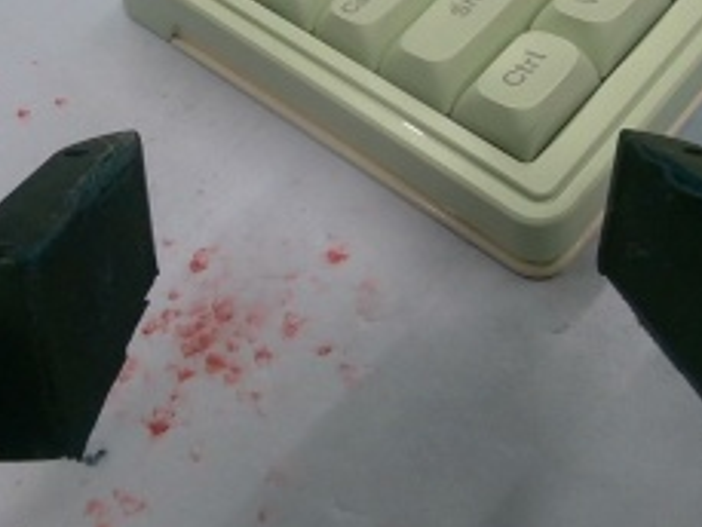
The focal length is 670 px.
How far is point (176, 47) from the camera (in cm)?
19.0
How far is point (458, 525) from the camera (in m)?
0.113
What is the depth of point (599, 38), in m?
0.121
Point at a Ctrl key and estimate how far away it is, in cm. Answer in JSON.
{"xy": [534, 87], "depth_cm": 11.7}
